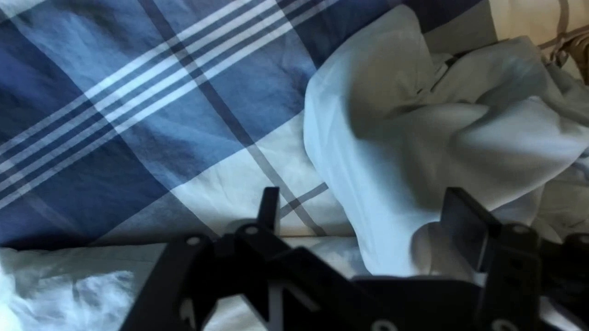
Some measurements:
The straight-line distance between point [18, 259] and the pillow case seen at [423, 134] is 307 millimeters.
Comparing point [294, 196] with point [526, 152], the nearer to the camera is point [526, 152].
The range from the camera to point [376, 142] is 203 millimeters.
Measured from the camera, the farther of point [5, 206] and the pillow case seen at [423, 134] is point [5, 206].
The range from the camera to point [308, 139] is 272 millimeters.
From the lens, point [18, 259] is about 255 millimeters away.
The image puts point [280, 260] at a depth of 94 millimeters.
